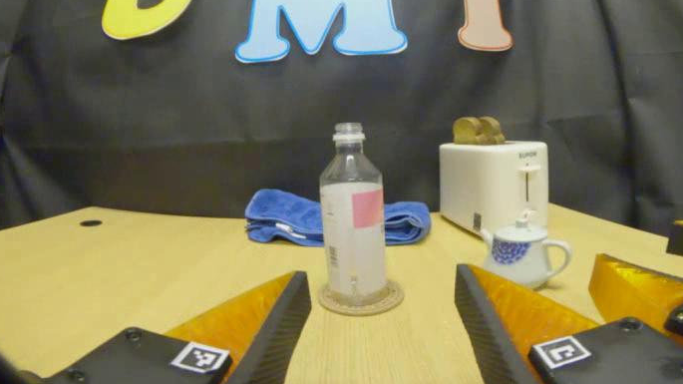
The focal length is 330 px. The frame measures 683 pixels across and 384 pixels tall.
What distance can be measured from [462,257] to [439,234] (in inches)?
4.23

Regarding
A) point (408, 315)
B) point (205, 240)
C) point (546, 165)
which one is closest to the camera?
point (408, 315)

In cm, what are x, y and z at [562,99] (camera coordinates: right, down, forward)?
(53.4, -23.3, 60.1)

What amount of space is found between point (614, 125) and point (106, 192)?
1.387 meters

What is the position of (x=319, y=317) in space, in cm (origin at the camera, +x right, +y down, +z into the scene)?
(-2.6, 15.4, 31.7)

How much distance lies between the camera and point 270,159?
0.674 metres

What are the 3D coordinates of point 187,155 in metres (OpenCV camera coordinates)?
(-0.360, -0.083, 0.680)

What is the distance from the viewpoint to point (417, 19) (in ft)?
1.959

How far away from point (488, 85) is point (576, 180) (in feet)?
1.193

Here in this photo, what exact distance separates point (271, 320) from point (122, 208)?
847mm

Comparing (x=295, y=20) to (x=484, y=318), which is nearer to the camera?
(x=484, y=318)

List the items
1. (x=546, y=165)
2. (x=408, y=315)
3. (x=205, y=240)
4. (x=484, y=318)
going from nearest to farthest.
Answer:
(x=484, y=318)
(x=408, y=315)
(x=546, y=165)
(x=205, y=240)

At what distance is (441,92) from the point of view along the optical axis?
0.628m

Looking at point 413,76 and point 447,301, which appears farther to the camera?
point 413,76

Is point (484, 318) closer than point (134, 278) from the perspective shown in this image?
Yes

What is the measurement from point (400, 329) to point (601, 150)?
28.55 inches

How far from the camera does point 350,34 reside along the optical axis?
61.1cm

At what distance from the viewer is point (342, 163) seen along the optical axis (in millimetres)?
313

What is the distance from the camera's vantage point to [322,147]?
66.3 centimetres

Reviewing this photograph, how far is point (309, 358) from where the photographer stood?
9.76 inches

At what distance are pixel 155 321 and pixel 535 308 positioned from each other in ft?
1.155

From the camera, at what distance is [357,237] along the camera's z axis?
31.7 centimetres

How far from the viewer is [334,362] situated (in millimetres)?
240
